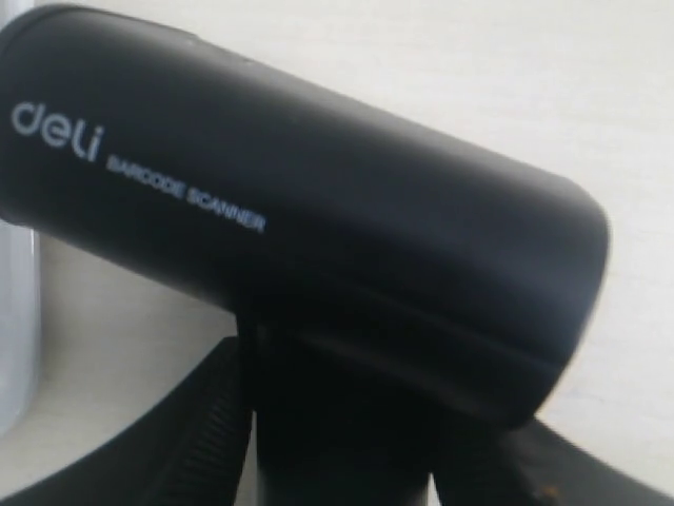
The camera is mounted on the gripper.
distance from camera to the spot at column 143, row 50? 8.1 cm
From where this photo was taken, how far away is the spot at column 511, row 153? 13.6 cm
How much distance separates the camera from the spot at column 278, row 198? 7.4 cm
